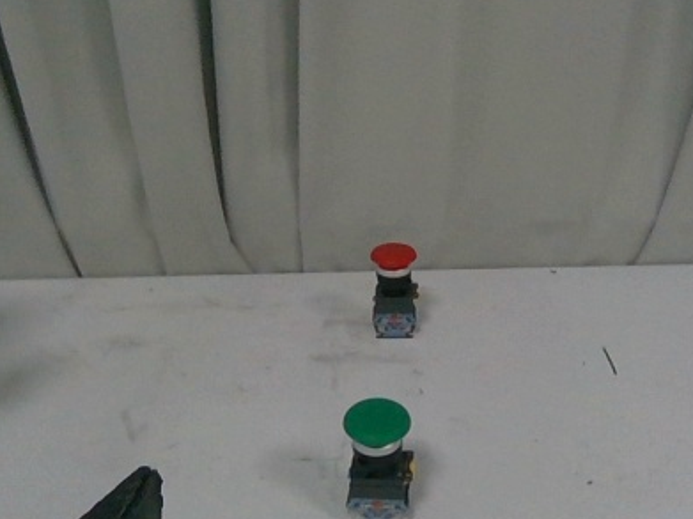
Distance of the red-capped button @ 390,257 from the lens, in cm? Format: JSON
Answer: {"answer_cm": 57.5}
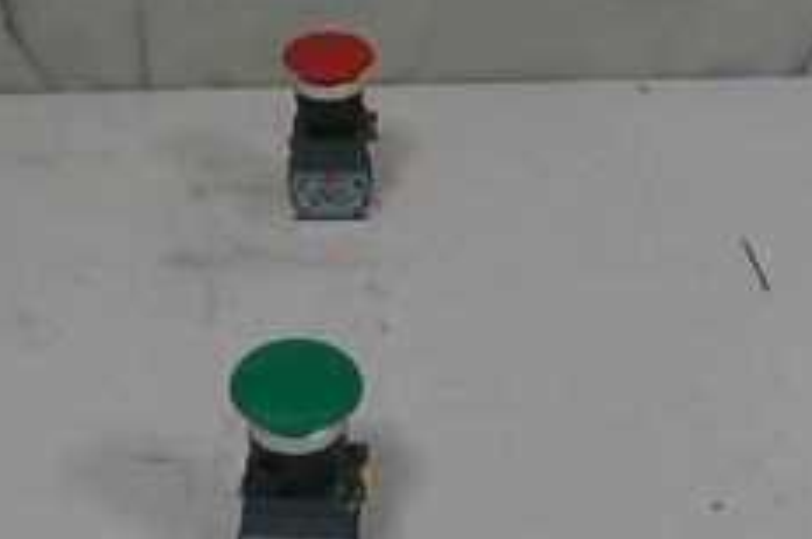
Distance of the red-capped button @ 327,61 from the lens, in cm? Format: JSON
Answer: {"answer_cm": 57.4}
